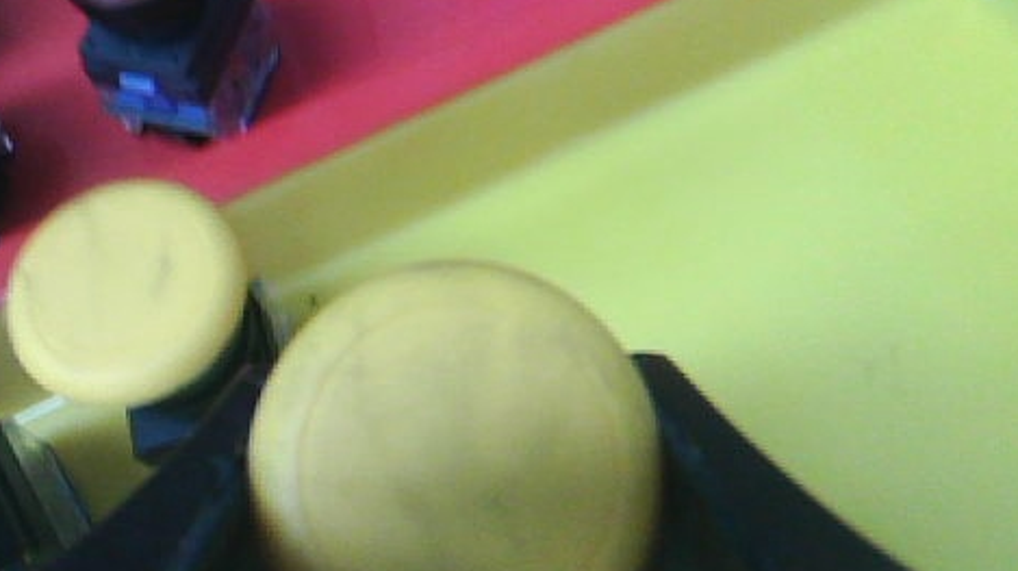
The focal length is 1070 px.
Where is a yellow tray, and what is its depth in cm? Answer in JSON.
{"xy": [843, 181], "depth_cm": 25.4}
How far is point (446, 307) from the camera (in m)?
0.096
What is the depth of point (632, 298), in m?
0.244
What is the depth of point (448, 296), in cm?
9.7
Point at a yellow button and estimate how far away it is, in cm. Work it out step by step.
Position in the image: (452, 446)
Endpoints: (250, 477), (658, 477)
Size in pixels = 658 − 250 = 408 px
Real size ≈ 3.4 cm
Depth = focal length × real size ÷ size in pixels = 1070 × 3.4 ÷ 408 = 8.9 cm
